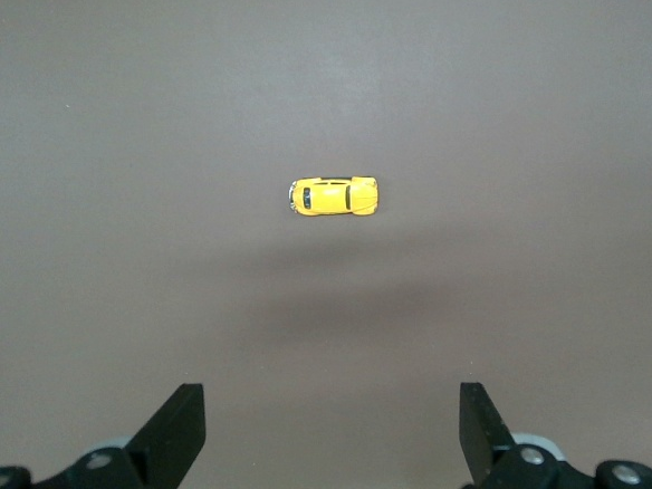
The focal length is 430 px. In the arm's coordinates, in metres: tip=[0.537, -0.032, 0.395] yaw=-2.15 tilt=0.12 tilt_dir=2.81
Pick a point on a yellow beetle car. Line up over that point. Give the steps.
Yellow beetle car: at (328, 195)
Spot straight below the gripper: (342, 214)
Gap right in the image ≈ -0.016 m
Gap up in the image ≈ 0.024 m
Image right, in the arm's axes = (cos(yaw), sin(yaw)) = (cos(-2.15), sin(-2.15)) = (-0.547, -0.837)
Image up, in the arm's axes = (-sin(yaw), cos(yaw)) = (0.837, -0.547)
Move = gap right × image right + gap up × image up = -0.016 × (-0.547, -0.837) + 0.024 × (0.837, -0.547) = (0.029, 0.000) m
New position = tip + move = (0.537, -0.032) + (0.029, 0.000) = (0.566, -0.032) m
Length of the move = √(0.029² + 0.000²) = 0.029 m
Lined up already (within 0.02 m)? 0.029 ≥ 0.02, so no
